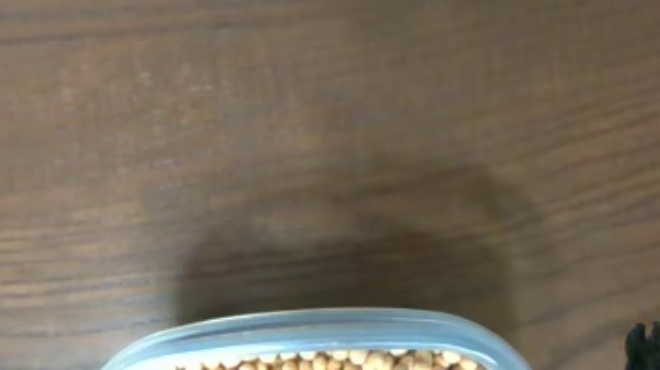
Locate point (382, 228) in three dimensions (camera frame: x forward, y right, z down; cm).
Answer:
(26.7, 2.3, 1.9)

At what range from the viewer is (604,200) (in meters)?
0.266

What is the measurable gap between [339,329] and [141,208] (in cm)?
11.7

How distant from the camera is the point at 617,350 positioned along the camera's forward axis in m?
0.267

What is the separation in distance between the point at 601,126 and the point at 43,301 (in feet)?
0.845

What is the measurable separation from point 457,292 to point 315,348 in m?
0.091

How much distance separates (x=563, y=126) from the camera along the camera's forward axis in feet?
0.871

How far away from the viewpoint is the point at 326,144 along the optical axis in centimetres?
26.6

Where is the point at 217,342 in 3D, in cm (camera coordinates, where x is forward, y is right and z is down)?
(19.8, -3.7, 5.2)

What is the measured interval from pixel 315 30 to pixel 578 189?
0.133 metres

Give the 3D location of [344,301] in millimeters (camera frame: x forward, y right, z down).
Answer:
(267, 6, 51)

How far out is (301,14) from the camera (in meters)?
0.265

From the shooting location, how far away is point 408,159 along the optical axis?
26.6cm

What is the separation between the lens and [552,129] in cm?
26.5

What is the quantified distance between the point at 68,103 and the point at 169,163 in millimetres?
53

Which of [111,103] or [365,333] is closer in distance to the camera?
[365,333]

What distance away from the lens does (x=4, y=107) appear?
0.874 ft

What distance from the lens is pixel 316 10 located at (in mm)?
265

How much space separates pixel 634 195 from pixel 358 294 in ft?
0.413

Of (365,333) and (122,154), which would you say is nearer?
(365,333)

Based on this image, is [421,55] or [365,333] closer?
[365,333]
